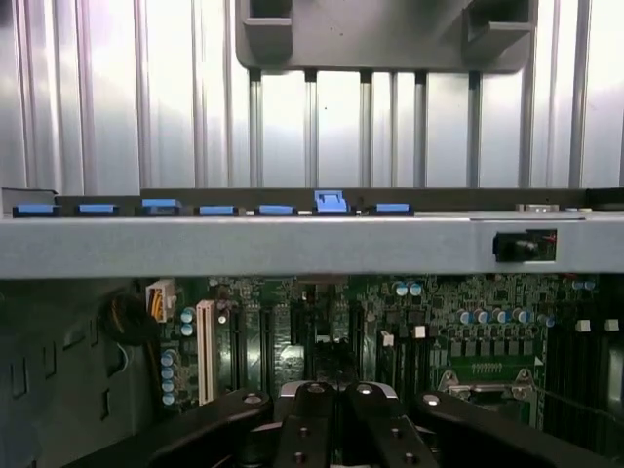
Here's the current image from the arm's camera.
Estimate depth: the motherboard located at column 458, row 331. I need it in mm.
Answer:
That's 269 millimeters.
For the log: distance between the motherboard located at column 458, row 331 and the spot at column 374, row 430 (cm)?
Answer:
20.6 centimeters or so.
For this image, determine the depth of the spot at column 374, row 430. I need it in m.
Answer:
Somewhere near 0.085 meters.
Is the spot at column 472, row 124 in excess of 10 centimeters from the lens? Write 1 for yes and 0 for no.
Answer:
1
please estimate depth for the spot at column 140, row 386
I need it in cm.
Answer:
I'd estimate 24.7 centimeters.
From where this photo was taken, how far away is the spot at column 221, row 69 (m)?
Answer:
Looks like 0.268 meters.
